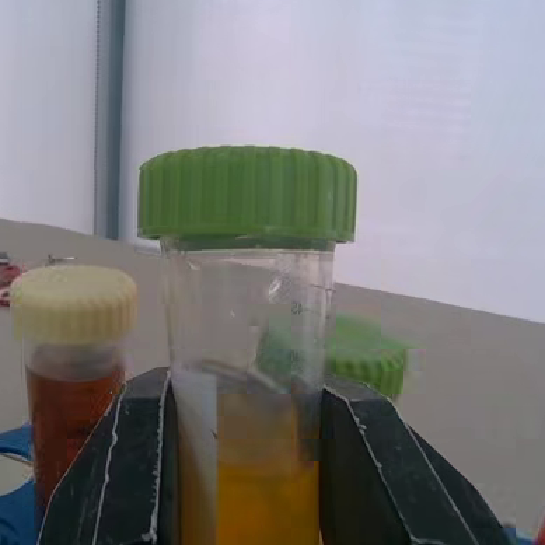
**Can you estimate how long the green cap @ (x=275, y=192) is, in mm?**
About 30 millimetres

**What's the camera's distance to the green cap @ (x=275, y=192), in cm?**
About 7.0 centimetres

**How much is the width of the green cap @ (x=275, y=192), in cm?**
About 1.1 centimetres

